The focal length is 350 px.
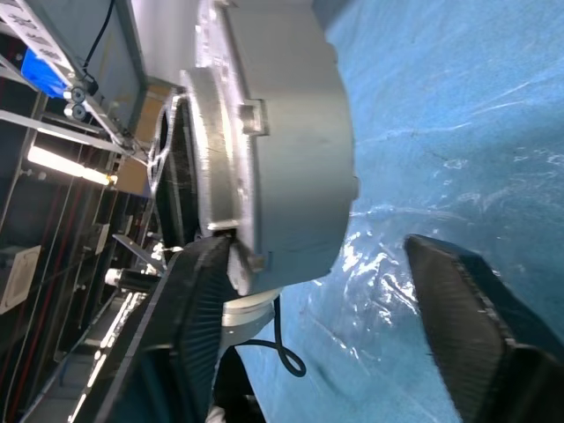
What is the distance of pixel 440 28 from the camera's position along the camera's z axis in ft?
0.863

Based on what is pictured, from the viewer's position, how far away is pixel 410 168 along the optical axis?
0.821ft

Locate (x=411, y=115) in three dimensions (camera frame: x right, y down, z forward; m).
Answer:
(0.102, -0.076, 0.267)

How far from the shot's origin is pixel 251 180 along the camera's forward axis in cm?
8.0

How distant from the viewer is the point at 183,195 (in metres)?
0.108

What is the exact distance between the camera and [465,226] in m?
0.189

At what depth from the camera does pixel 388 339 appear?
0.224 metres

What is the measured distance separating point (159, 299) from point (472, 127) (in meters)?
0.206

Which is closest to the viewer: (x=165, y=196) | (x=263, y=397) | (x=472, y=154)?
(x=165, y=196)

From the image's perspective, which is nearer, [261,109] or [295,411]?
[261,109]

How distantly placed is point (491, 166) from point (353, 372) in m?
0.165

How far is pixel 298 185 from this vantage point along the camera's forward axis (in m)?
0.082

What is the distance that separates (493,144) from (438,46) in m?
0.114

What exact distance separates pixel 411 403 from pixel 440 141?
160mm

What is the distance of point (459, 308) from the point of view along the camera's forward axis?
7.4 centimetres

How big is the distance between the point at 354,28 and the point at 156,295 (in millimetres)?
454

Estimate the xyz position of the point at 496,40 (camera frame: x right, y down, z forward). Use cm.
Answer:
(12.9, -10.4, 20.5)

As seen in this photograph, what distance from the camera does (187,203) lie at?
10.9cm

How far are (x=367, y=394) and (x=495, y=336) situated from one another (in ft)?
0.634

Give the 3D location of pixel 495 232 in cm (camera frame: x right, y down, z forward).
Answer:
(10.7, 0.9, 17.1)

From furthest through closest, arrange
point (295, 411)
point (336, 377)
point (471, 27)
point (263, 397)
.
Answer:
point (263, 397)
point (295, 411)
point (336, 377)
point (471, 27)

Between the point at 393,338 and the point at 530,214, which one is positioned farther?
the point at 393,338

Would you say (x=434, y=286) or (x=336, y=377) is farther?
(x=336, y=377)
